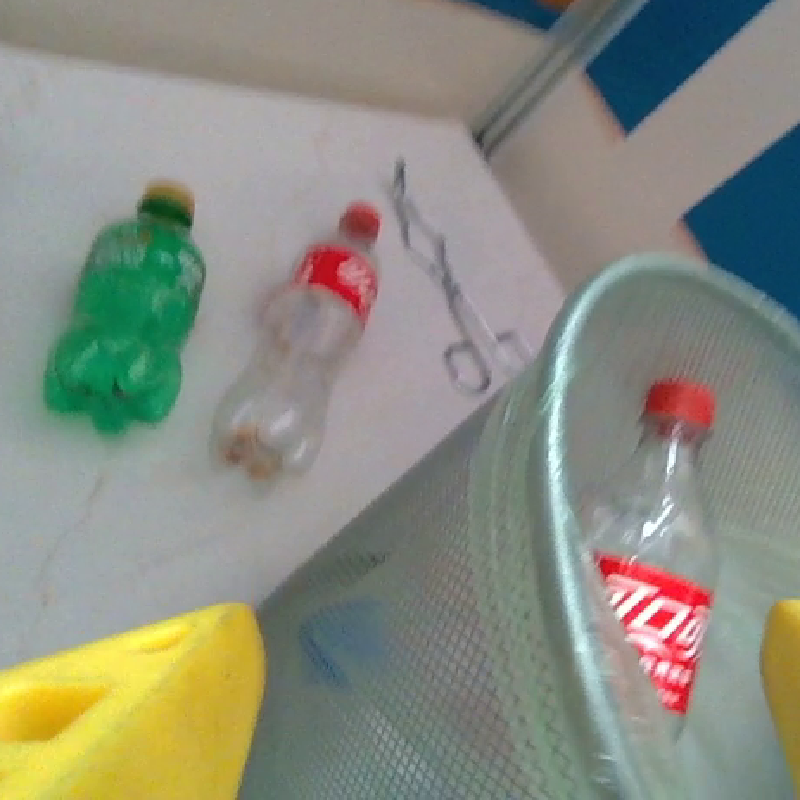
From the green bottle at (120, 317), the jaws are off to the right as seen in the photo.
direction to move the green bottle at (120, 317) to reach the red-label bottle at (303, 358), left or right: right
